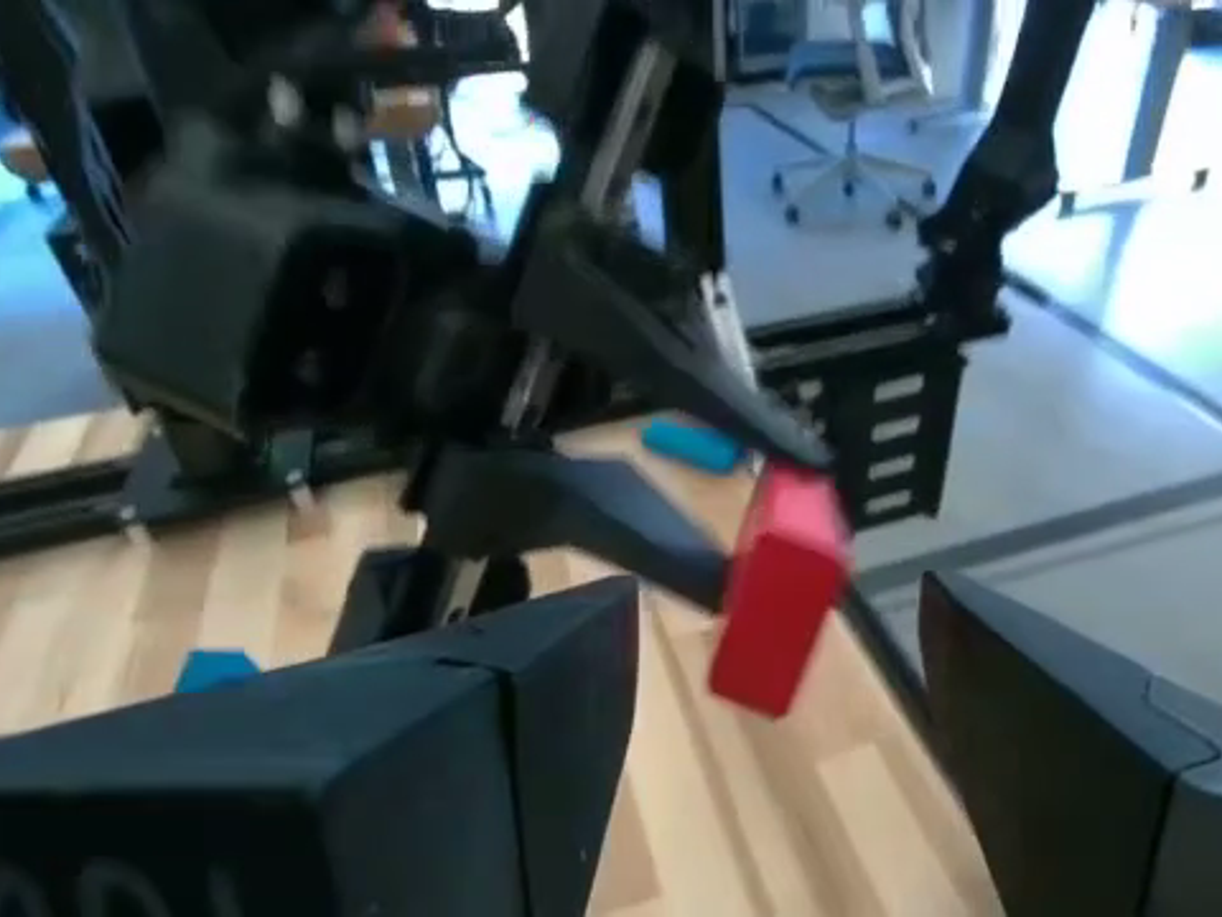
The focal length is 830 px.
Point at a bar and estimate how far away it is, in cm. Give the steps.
Position in the image: (775, 599)
Edge pixels: (730, 574), (831, 608)
Apparent size = sqrt((831 - 730)**2 + (608 - 574)**2) = 107 px
Physical size ~ 1.6 cm
Depth = focal length * physical size / apparent size = 830 * 1.6 / 107 = 12.4 cm
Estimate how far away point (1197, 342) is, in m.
2.44
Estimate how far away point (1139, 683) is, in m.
0.07
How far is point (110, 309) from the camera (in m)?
0.16
